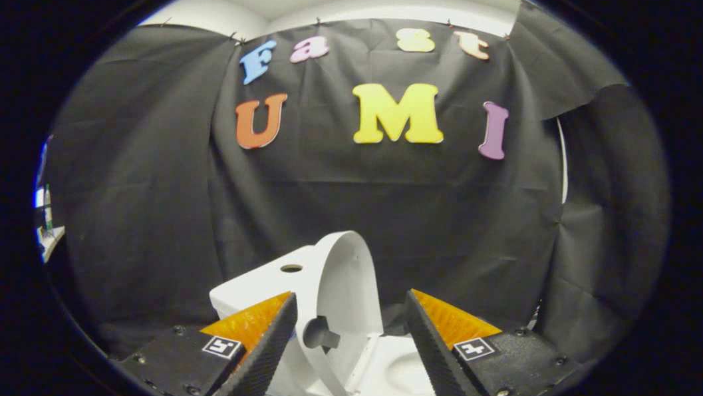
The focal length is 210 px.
Please tell me whether pixel <486, 241> or pixel <382, 359> is farther from the camera.
That would be pixel <486, 241>.
Please tell me whether pixel <443, 108> or pixel <290, 164> is farther from the camera.
That would be pixel <290, 164>.
Please tell me whether pixel <332, 130> or pixel <231, 231> is farther from the camera.
That would be pixel <231, 231>.
I need the actual distance from pixel <290, 164> to pixel <335, 203>, not the on-screen one. (Unit: cm)
Roughly 33.0cm.
How far is it from pixel <382, 359> over to pixel <332, 130>? (Unit: cm)
About 105.6cm.
